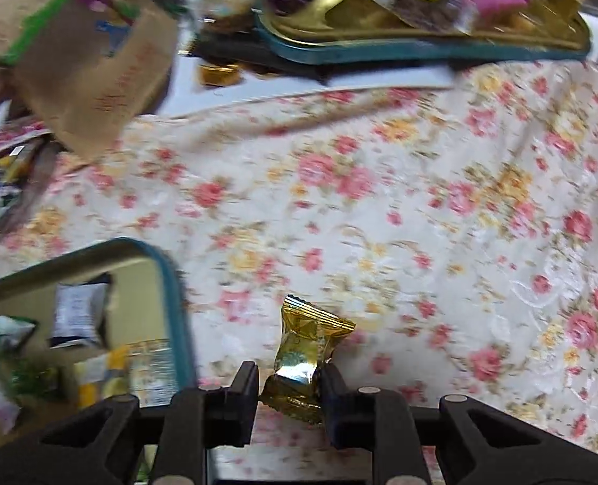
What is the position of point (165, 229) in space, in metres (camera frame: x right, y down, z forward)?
(-0.101, -0.011, 0.290)

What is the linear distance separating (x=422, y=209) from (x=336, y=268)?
2.85 inches

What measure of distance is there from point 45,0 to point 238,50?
0.561 feet

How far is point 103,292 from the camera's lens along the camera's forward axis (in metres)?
0.28

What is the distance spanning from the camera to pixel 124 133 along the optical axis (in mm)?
311

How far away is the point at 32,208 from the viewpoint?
301 millimetres

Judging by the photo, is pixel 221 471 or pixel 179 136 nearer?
pixel 221 471

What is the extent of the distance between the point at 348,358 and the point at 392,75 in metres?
0.21

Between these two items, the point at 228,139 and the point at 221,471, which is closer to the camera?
the point at 221,471

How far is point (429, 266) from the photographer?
25.2cm

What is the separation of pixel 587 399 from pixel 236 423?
252 mm

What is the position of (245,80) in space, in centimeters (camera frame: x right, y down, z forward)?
(-4.4, -13.6, 31.1)

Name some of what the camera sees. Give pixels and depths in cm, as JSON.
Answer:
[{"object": "floral tablecloth", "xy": [442, 193], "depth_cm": 26.4}, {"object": "crinkled gold foil-wrapped sweet", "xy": [306, 352], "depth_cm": 13.9}]

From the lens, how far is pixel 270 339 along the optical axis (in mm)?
255

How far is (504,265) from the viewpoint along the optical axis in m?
0.24

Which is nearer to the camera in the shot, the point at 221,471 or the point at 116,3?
the point at 221,471

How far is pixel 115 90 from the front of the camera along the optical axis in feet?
0.94

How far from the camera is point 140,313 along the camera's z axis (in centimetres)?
27.2
